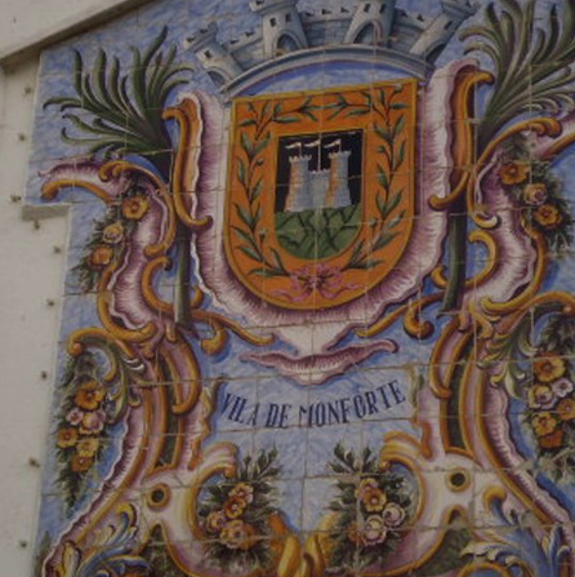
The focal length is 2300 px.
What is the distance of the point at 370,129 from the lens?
33.7 feet

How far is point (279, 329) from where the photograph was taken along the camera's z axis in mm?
10026

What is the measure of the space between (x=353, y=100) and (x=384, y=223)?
655 mm

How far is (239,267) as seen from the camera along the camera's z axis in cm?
1022

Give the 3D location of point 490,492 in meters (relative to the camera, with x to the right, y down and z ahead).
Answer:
(0.83, 0.84, 9.44)

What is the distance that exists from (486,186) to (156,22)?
1.93 m

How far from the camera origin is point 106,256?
10468 mm

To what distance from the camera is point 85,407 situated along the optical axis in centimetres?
1019

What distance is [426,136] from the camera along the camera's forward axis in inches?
402

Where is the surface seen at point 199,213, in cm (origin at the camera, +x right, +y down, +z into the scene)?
(-40, -34, 1040)

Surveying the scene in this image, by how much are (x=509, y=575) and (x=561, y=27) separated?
251cm

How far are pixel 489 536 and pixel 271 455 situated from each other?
40.7 inches

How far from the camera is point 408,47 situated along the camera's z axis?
34.1 feet

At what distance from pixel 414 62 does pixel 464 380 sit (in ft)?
5.12

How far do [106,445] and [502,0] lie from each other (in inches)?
105

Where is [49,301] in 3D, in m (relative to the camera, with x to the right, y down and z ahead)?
(-1.08, 0.06, 10.48)

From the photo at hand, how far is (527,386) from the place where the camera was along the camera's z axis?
959 cm

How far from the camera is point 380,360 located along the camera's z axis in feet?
32.2
